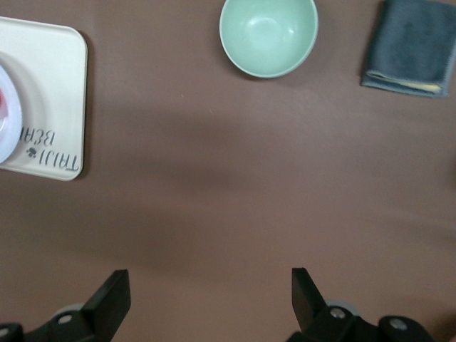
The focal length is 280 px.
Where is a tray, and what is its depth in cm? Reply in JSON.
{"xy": [43, 56], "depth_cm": 47.5}
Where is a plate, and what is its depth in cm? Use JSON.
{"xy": [10, 103], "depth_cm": 49.8}
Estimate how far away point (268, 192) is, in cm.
47.7
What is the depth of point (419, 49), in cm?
39.3
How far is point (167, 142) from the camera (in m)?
0.481
